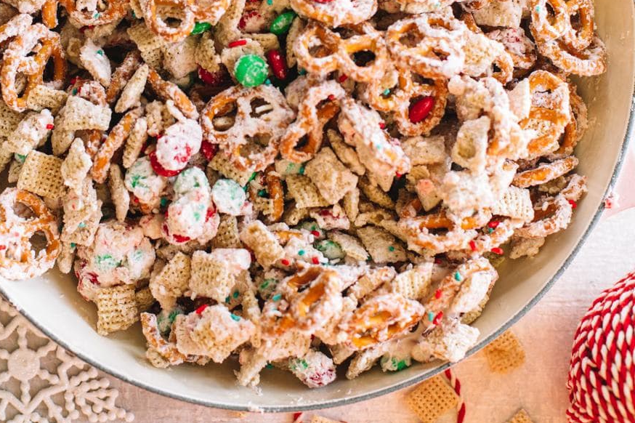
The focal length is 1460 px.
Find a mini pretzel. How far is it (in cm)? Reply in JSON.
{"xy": [345, 54], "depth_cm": 57.5}
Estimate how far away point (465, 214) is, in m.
0.576
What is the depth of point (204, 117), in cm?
58.9
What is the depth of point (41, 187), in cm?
59.2
